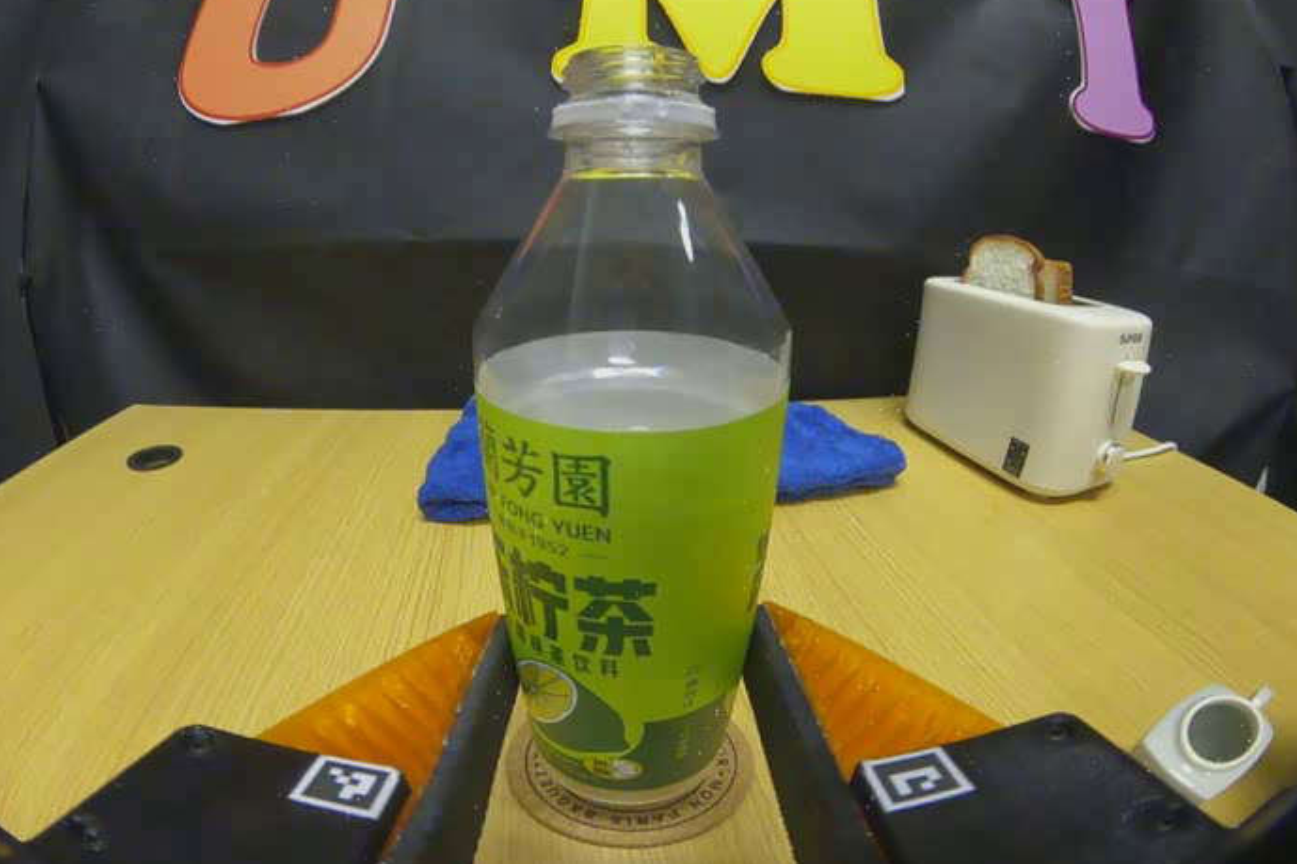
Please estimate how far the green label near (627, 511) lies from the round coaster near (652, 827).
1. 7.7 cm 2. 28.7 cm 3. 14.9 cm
3
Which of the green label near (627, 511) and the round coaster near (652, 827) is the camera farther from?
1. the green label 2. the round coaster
2
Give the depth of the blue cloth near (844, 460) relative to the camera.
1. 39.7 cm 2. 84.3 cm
1
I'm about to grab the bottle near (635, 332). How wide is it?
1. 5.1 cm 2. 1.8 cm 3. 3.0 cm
1
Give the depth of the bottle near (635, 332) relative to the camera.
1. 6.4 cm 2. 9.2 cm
2
